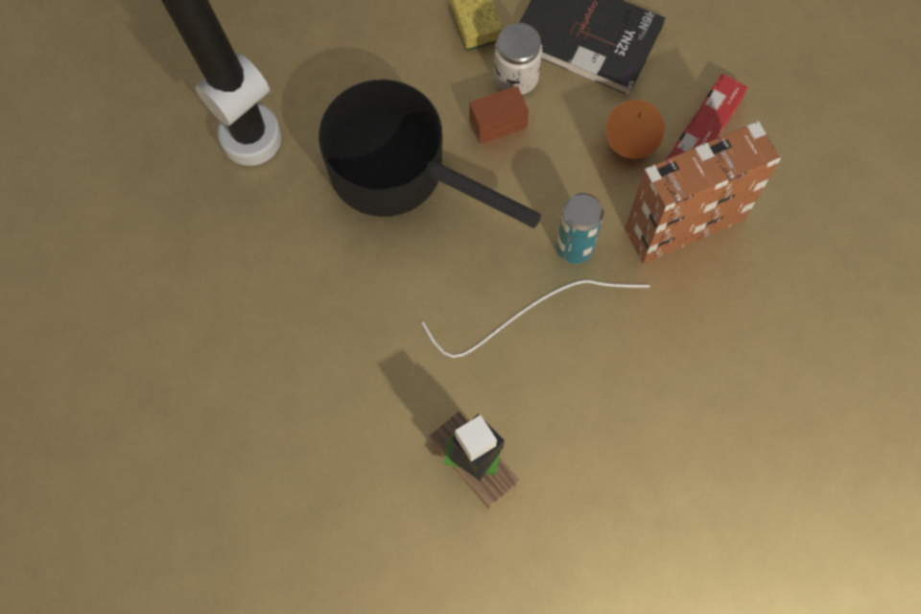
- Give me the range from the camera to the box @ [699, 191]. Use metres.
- 1.48 meters
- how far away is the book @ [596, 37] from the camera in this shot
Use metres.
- 1.76 meters
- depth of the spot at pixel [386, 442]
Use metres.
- 1.59 meters
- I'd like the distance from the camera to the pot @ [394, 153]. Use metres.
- 1.72 meters
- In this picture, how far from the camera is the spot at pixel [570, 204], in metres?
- 1.55 meters
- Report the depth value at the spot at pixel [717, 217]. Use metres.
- 1.61 meters
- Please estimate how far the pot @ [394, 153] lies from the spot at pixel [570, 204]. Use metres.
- 0.30 meters
